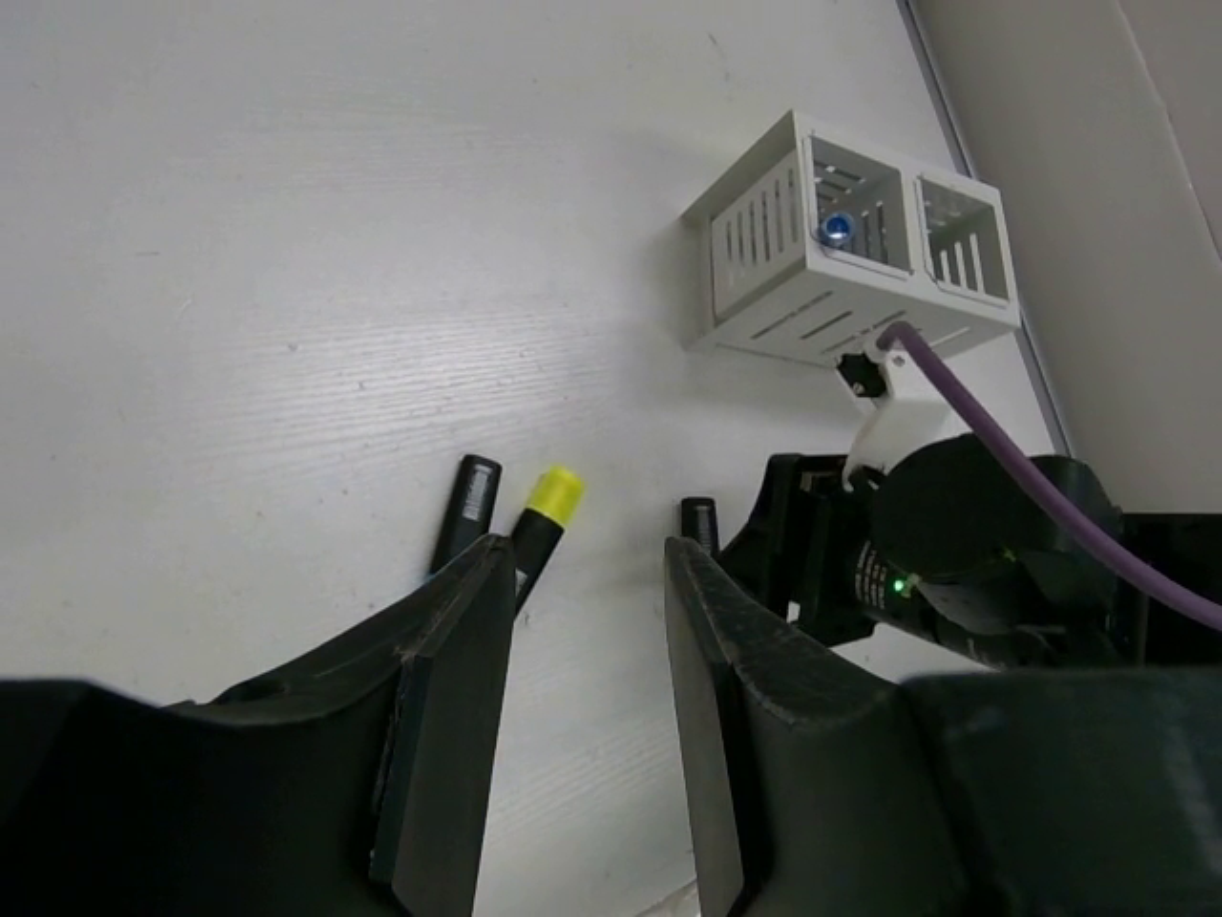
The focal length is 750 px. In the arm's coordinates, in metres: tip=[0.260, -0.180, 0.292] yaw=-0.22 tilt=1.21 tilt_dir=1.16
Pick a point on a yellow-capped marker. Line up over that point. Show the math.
Yellow-capped marker: pixel (554, 501)
Spot straight below the gripper: (364, 633)
Gap right in the image ~ 0.100 m
Gap up in the image ~ 0.078 m
Image right, in the arm's axes = (cos(yaw), sin(yaw)) = (cos(-0.22), sin(-0.22)) = (0.976, -0.218)
Image up, in the arm's axes = (-sin(yaw), cos(yaw)) = (0.218, 0.976)
Move = gap right * image right + gap up * image up = 0.100 * (0.976, -0.218) + 0.078 * (0.218, 0.976) = (0.115, 0.054) m
Goal = tip + move = (0.260, -0.180) + (0.115, 0.054) = (0.375, -0.126) m
Distance to move = sqrt(0.115**2 + 0.054**2) = 0.127 m
Lined up to begin with (within 0.02 m)? 0.127 >= 0.02, so no
